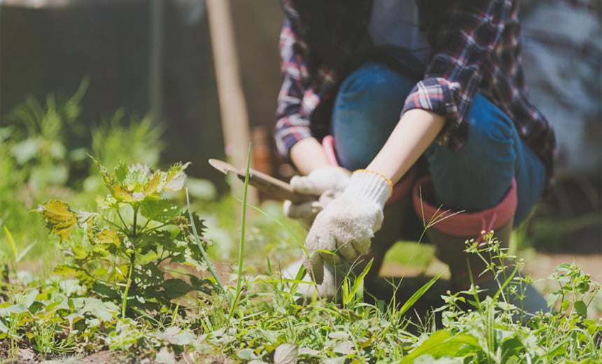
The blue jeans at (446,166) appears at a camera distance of 4.7 feet.
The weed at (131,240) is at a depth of 4.0 feet.
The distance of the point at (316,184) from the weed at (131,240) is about 1.1 feet.
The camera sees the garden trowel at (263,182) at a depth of 4.4 feet.
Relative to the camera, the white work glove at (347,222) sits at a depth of 4.0 feet.
